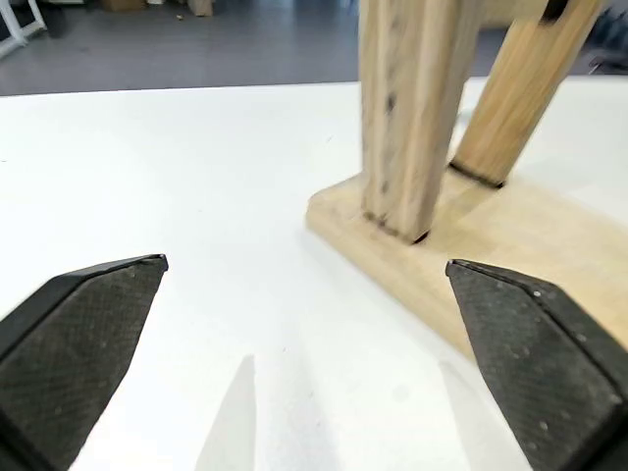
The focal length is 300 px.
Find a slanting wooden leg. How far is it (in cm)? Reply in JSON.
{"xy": [537, 54], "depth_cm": 16.5}
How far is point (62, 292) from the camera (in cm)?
6.1
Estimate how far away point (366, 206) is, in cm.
17.7
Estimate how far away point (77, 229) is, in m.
0.193
